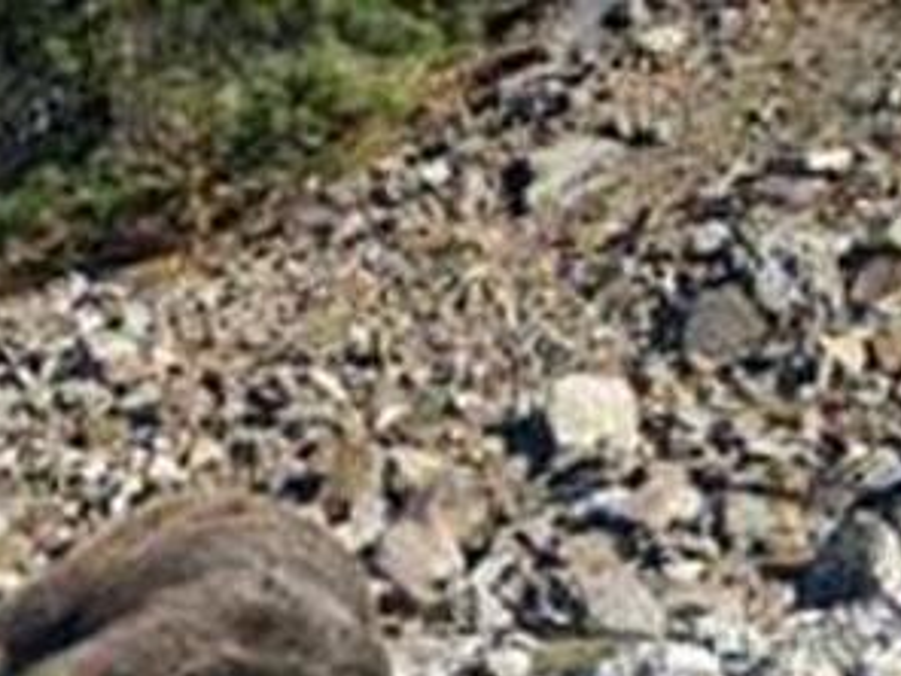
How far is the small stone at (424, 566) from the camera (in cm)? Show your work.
Opposite edges: (387, 525), (450, 585)
Physical size ~ 17.7 cm
Size in pixels = sqrt((450 - 387)**2 + (585 - 525)**2) = 87 px
Focal length ~ 3680 px
Distance from the camera = focal length * physical size / size in pixels = 3680 * 17.7 / 87 = 748.7 cm
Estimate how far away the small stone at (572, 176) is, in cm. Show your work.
Opposite edges: (522, 189), (627, 147)
Physical size ~ 29.3 cm
Size in pixels = sqrt((627 - 522)**2 + (189 - 147)**2) = 113 px
Distance from the camera = focal length * physical size / size in pixels = 3680 * 29.3 / 113 = 954.2 cm
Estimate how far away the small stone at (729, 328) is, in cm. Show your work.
Opposite edges: (681, 328), (768, 327)
Physical size ~ 20.0 cm
Size in pixels = sqrt((768 - 681)**2 + (328 - 327)**2) = 87 px
Distance from the camera = focal length * physical size / size in pixels = 3680 * 20.0 / 87 = 846.0 cm
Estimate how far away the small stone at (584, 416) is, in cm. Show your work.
Opposite edges: (541, 414), (639, 414)
Physical size ~ 21.2 cm
Size in pixels = 639 - 541 = 98 px
Distance from the camera = focal length * physical size / size in pixels = 3680 * 21.2 / 98 = 796.1 cm
